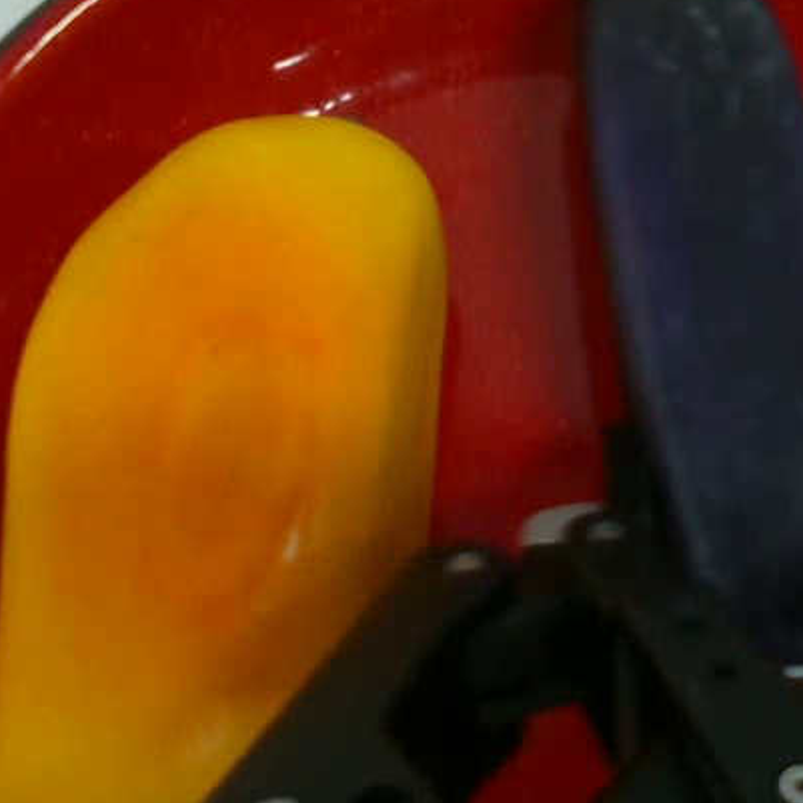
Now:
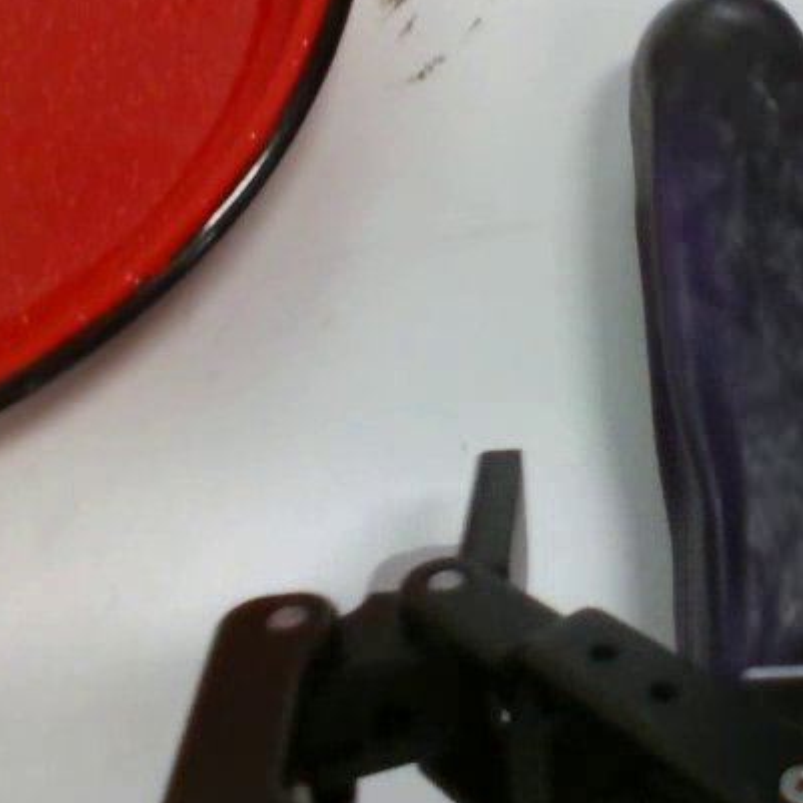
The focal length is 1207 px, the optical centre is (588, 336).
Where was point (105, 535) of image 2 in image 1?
out of view
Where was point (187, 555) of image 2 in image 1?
out of view
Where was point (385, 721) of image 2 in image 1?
moved
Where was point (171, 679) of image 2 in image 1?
out of view
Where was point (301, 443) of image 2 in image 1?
out of view
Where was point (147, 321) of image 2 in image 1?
out of view
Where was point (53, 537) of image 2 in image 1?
out of view
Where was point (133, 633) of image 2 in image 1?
out of view
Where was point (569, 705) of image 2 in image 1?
on the gripper
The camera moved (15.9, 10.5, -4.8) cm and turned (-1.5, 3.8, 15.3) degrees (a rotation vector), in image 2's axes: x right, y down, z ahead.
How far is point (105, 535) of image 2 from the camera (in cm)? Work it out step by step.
In image 1: out of view, so can't triangulate
Estimated depth ≈ 24.4 cm
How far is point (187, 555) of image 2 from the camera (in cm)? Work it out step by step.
In image 1: out of view, so can't triangulate
Estimated depth ≈ 24.4 cm
